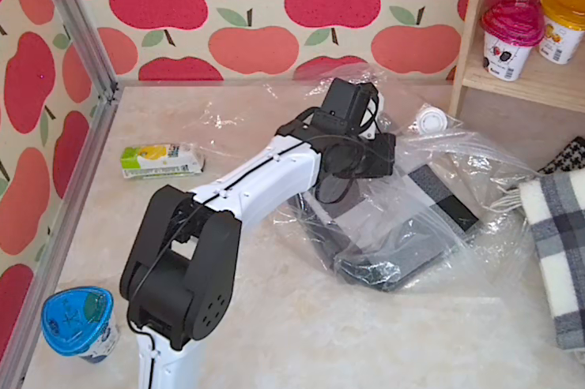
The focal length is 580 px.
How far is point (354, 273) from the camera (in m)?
0.898
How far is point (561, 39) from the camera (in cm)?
92.0
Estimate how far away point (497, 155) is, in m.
0.904
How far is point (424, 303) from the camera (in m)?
0.928
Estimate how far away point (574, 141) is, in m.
1.089
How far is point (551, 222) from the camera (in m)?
0.860
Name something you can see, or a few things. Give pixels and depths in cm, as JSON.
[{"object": "yellow lid cup", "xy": [567, 15], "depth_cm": 89.5}, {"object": "pink lid cup", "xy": [510, 27], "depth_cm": 86.8}]
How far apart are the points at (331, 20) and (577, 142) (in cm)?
52.7
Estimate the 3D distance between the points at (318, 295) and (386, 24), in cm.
55.1
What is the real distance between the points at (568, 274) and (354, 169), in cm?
34.8
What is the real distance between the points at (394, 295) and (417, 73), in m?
0.525
